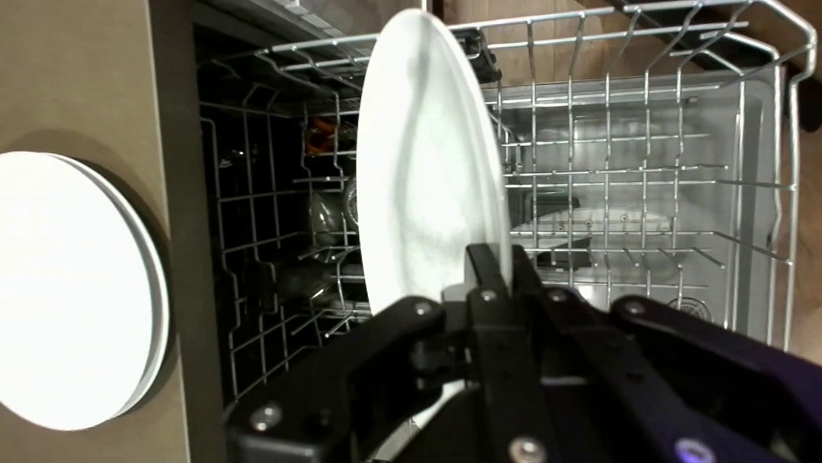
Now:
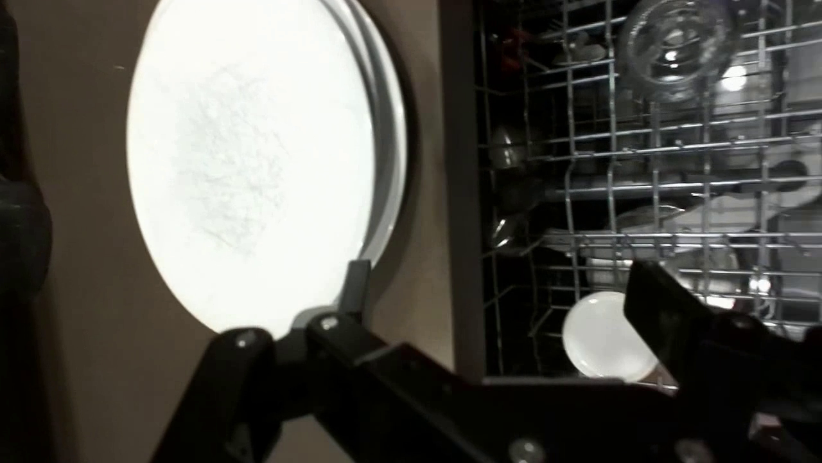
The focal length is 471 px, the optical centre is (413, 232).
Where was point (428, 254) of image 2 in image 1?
[169, 384]
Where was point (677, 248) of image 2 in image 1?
hidden
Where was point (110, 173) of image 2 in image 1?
out of view
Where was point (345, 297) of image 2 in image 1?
on the gripper
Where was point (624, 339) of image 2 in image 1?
hidden
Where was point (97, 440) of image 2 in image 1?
out of view
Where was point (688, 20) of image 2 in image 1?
hidden
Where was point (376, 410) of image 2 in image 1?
on the gripper
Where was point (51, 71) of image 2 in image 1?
out of view
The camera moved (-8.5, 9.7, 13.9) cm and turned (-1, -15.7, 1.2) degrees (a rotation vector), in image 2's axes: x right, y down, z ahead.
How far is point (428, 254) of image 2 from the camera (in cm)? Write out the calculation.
Same point in image 1: (169, 384)
Lens distortion: small
With the camera's turn undone = (169, 384) rotated by (1, 15.7, -1.2) degrees = (319, 365)
Shift in y = 365 - 254 = 111 px
Pixels from centre = 365 - 232 = 133 px
Depth = (focal length * move down - pixels from centre * move ahead) / shift = (471 * 9.7 - 133 * 13.9) / 111 = (4568.7 - 1848.7) / 111 = 2720 / 111 = 24.5 cm
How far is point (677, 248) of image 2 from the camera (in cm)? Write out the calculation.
Same point in image 1: hidden, so can't triangulate
Depth by eye ≈ 47.8 cm
